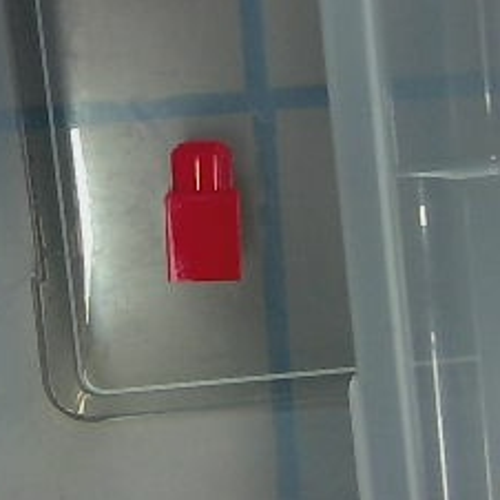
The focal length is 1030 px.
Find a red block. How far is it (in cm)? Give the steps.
Position in the image: (200, 206)
Edge pixels: (203, 142), (203, 279)
Apparent size = 279 - 142 = 137 px
True size ≈ 5.7 cm
Distance = focal length × true size / apparent size = 1030 × 5.7 / 137 = 42.9 cm
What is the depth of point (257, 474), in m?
0.473
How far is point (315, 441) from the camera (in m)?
0.471
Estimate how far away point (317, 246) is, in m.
0.460
